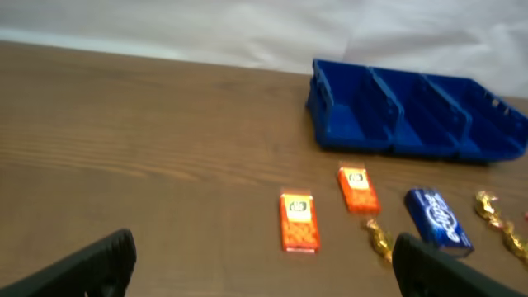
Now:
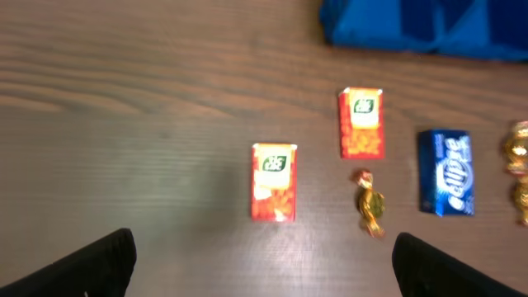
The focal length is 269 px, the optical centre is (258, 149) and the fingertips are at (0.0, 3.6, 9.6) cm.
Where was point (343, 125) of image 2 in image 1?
[345, 190]
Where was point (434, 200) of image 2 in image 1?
[434, 237]
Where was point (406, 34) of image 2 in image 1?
[367, 136]
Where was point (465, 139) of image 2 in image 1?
[437, 195]
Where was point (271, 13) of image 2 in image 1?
[284, 137]
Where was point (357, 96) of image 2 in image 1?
[349, 172]
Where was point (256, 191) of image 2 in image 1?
[285, 225]
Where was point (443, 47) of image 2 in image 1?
[396, 143]
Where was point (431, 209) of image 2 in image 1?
[434, 245]
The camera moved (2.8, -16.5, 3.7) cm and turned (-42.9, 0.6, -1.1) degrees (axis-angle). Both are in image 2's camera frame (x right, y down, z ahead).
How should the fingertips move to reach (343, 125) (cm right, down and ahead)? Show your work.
Match in image 1: (345, 190)
Lens distortion: small
Corrected for the turn = (345, 190) rotated by (42.9, -0.6, 1.1) degrees = (359, -32)
Shift in y = -32 - 125 = -157 px
Pixels from centre = -32 - 149 = -181 px
Depth = (focal length * move down - pixels from centre * move ahead) / shift = (269 * (-16.5) - (-181) * 3.7) / (-157) = (-4438.5 - (-669.7)) / (-157) = -3768.8 / (-157) = 24.0 cm
Right of the camera = (x - centre x) * depth / focal length = (343 - 258) * 24.0 / 269 = 7.6 cm
Down from the camera = (y - centre y) * depth / focal length = (125 - 149) * 24.0 / 269 = -2.1 cm
From the fingertips = (right, down, depth) - fingertips = (7.6, -2.1, 24.0) - (0.0, 3.6, 9.6) = (7.6, -5.7, 14.4) cm
Would closing now pinch that exact spot? no
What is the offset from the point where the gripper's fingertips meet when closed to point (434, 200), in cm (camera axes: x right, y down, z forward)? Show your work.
Match in image 1: (434, 237)
Lens distortion: small
Corrected for the turn = (434, 237) rotated by (42.9, -0.6, 1.1) degrees = (438, 29)
Shift in y = 29 - 200 = -171 px
Pixels from centre = 29 - 149 = -120 px
Depth = (focal length * move down - pixels from centre * move ahead) / shift = (269 * (-16.5) - (-120) * 3.7) / (-171) = (-4438.5 - (-444)) / (-171) = -3994.5 / (-171) = 23.4 cm
Right of the camera ~ 15.5 cm
Down from the camera ~ 4.5 cm
From the fingertips = (right, down, depth) - fingertips = (15.5, 4.5, 23.4) - (0.0, 3.6, 9.6) = (15.5, 0.9, 13.8) cm
Would closing now pinch that exact spot? no
